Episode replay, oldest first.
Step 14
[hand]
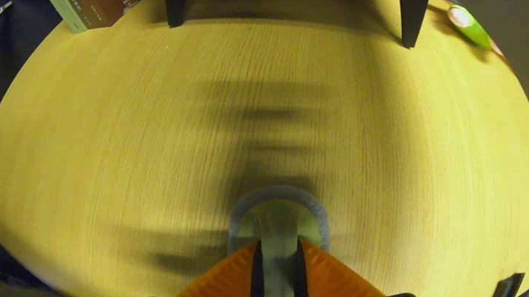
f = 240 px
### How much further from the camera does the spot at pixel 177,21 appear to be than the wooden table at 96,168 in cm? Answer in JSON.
{"result_cm": 4.9}

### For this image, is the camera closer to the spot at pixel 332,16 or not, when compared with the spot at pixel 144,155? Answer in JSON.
{"result": false}

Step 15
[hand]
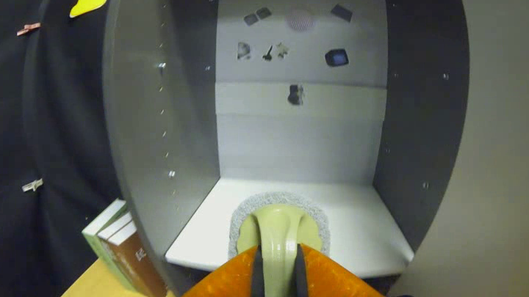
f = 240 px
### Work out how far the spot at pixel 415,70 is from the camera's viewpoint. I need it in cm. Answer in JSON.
{"result_cm": 31.9}

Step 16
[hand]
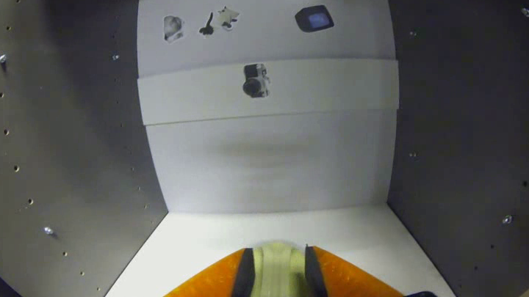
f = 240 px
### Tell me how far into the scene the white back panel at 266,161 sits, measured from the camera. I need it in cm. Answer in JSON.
{"result_cm": 32.0}

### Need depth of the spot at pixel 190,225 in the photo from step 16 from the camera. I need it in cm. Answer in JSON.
{"result_cm": 31.8}

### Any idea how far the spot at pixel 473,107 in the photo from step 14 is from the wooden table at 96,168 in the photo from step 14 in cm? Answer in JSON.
{"result_cm": 40.3}

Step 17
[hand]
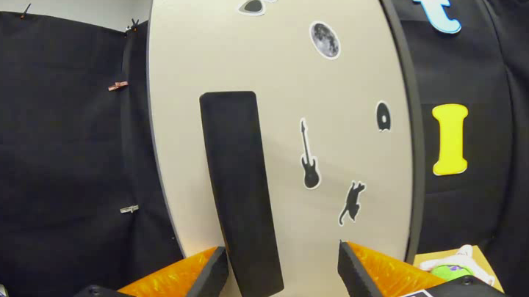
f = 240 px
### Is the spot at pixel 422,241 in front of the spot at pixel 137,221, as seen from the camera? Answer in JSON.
{"result": true}

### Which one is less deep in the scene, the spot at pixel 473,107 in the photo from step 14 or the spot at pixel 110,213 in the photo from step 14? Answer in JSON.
{"result": "spot at pixel 110,213 in the photo from step 14"}

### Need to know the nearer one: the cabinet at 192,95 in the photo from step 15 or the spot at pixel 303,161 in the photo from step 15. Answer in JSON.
{"result": "cabinet at 192,95 in the photo from step 15"}

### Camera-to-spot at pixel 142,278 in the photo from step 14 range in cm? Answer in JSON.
{"result_cm": 14.9}

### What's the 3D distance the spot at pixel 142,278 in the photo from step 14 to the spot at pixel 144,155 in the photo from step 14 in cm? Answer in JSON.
{"result_cm": 11.8}

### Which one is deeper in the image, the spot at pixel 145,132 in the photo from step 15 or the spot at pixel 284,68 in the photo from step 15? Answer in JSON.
{"result": "spot at pixel 284,68 in the photo from step 15"}

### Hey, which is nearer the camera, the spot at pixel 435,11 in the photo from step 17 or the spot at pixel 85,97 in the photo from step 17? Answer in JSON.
{"result": "spot at pixel 435,11 in the photo from step 17"}

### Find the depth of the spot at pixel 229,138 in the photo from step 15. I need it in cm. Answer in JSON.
{"result_cm": 52.5}

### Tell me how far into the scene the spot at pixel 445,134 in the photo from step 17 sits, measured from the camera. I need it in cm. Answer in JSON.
{"result_cm": 69.4}

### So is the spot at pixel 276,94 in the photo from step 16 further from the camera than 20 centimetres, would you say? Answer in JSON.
{"result": true}

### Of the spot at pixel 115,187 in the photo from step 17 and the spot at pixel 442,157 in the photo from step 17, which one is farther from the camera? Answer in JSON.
{"result": "spot at pixel 115,187 in the photo from step 17"}

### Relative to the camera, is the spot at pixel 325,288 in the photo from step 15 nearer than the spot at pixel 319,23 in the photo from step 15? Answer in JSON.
{"result": true}

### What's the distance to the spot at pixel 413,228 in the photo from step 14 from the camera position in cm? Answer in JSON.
{"result_cm": 15.8}

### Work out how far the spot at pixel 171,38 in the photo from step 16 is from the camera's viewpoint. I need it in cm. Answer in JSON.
{"result_cm": 27.6}

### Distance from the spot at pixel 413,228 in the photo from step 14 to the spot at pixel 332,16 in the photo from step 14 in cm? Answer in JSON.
{"result_cm": 27.5}

